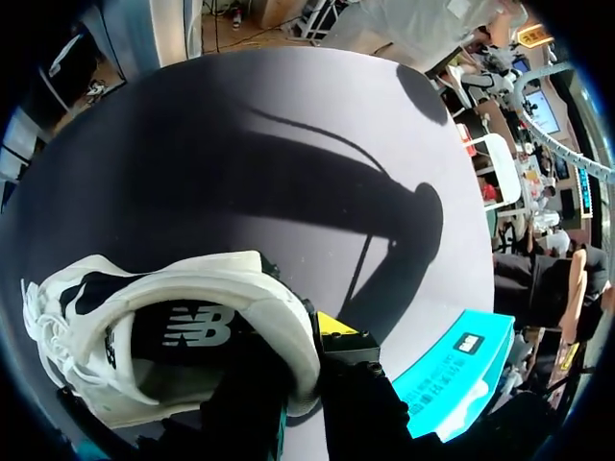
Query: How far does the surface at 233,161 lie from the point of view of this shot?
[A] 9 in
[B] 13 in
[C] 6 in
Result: A
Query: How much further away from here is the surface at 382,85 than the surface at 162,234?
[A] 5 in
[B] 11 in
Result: A
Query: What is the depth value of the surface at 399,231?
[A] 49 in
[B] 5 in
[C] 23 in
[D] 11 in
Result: D
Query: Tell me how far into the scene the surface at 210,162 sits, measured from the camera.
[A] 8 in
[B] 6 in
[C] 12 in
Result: A
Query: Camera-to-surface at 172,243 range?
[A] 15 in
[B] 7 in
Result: B
